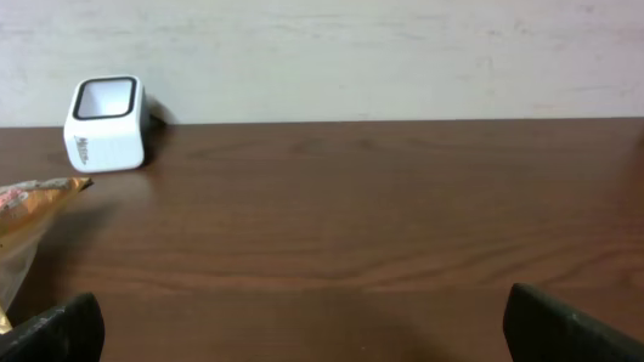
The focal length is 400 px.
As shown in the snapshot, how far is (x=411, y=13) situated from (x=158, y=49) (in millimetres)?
352

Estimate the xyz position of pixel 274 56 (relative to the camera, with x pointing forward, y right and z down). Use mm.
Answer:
(557, -69, -177)

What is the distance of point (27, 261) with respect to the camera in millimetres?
308

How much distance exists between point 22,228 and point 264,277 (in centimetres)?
19.6

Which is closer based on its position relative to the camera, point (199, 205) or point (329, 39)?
point (199, 205)

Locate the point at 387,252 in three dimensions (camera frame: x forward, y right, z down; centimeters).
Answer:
(36.3, 5.8, 6.5)

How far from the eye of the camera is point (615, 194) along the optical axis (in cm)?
45.2

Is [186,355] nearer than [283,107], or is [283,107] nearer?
[186,355]

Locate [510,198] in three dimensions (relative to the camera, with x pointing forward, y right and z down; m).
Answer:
(0.440, 0.204, 0.019)

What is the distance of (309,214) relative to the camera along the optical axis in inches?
16.09

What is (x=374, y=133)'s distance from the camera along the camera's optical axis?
1.914 ft

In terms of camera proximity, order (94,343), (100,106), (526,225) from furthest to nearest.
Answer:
(100,106), (526,225), (94,343)

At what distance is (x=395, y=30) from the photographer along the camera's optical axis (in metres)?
0.549

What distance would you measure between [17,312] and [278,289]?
0.206 metres

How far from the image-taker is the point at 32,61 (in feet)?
1.756

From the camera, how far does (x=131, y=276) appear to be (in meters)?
0.328

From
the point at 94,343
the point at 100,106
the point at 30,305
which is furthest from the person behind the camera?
the point at 100,106

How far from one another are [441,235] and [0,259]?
372 millimetres

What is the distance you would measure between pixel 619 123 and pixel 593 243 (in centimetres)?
34.3

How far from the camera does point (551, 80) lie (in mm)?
602

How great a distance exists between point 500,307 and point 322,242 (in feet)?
0.509

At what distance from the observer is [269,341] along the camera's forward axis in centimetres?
27.8

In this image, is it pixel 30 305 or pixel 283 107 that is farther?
pixel 283 107
